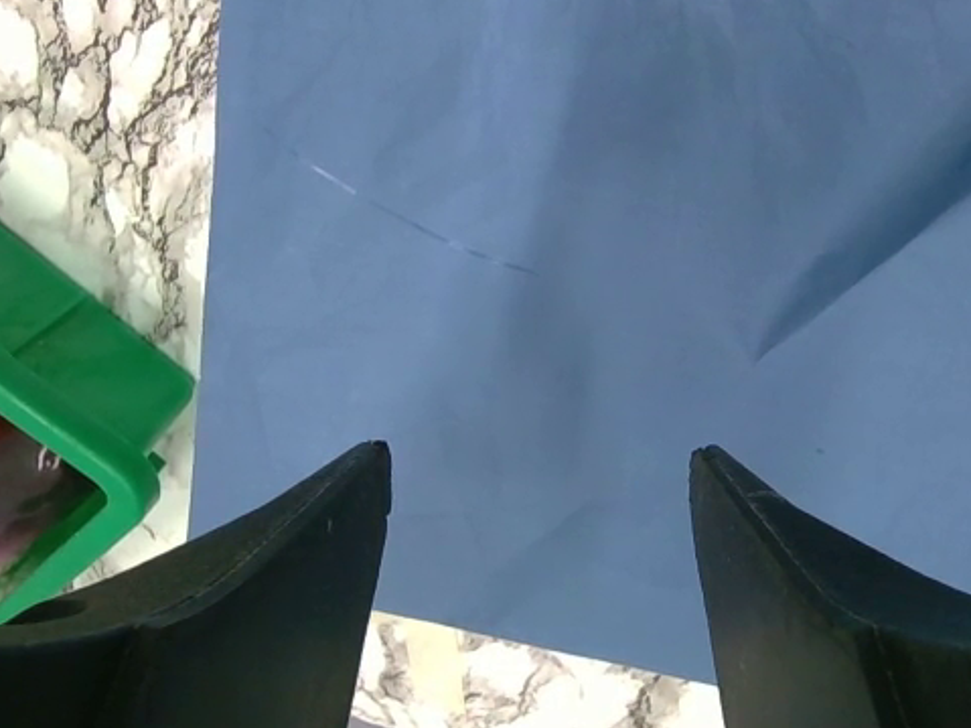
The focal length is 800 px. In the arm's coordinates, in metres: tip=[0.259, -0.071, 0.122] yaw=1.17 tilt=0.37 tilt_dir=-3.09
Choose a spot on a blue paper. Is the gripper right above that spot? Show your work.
Blue paper: at (627, 169)
Where the gripper would land: (610, 241)
Offset right in the image ≈ 0.005 m
Offset up in the image ≈ 0.023 m
Image right, in the arm's axes = (cos(yaw), sin(yaw)) = (cos(1.17), sin(1.17)) = (0.390, 0.921)
Image up, in the arm's axes = (-sin(yaw), cos(yaw)) = (-0.921, 0.390)
Move = offset right * image right + offset up * image up = 0.005 * (0.390, 0.921) + 0.023 * (-0.921, 0.390) = (-0.019, 0.014) m
Goal = tip + move = (0.259, -0.071) + (-0.019, 0.014) = (0.240, -0.057) m
Distance to move = sqrt((-0.019)^2 + 0.014^2) = 0.024 m
Lined up (within 0.02 m)? 0.024 >= 0.02, so no
